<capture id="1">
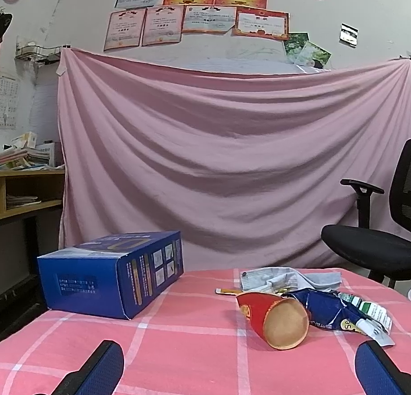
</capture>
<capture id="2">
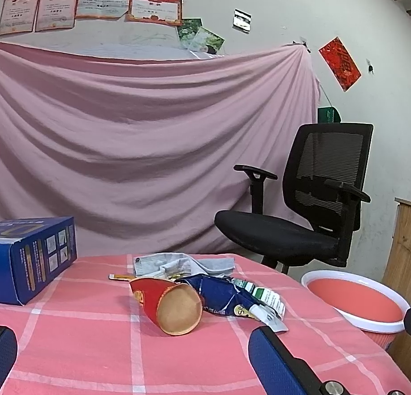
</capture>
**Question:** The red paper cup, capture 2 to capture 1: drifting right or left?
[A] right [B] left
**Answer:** [A]

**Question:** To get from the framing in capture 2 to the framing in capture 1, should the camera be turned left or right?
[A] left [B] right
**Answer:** [A]

